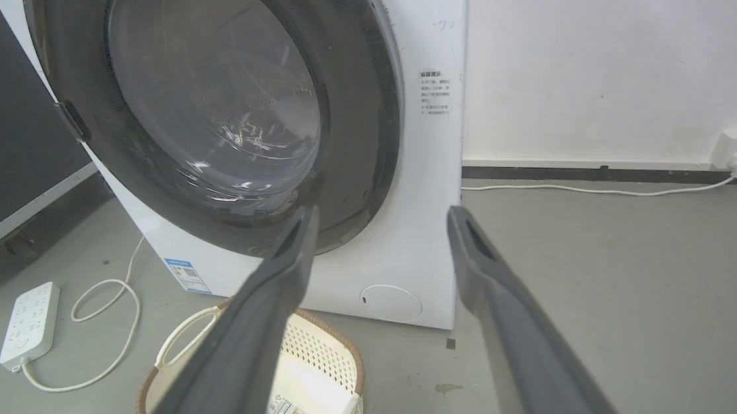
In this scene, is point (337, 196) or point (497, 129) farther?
point (497, 129)

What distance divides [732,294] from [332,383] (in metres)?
0.78

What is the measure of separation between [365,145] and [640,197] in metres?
0.87

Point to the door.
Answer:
[216, 94]

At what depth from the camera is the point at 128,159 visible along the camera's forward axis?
0.48m

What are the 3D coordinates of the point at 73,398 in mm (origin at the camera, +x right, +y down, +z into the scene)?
(-582, 379, 620)

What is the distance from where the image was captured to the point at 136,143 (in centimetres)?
47.7

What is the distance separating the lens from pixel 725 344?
51.9 centimetres

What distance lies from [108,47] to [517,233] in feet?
2.80

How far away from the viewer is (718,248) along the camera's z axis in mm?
667

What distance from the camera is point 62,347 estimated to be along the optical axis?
0.72 m

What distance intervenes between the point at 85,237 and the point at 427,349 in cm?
116.7

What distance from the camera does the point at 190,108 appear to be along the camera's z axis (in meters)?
0.48

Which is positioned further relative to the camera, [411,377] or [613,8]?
[613,8]

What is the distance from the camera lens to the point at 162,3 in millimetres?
373

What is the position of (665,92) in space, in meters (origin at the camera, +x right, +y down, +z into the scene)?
(0.704, -0.272, 0.721)

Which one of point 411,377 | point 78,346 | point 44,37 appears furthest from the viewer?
point 78,346

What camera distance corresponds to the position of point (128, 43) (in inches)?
16.21
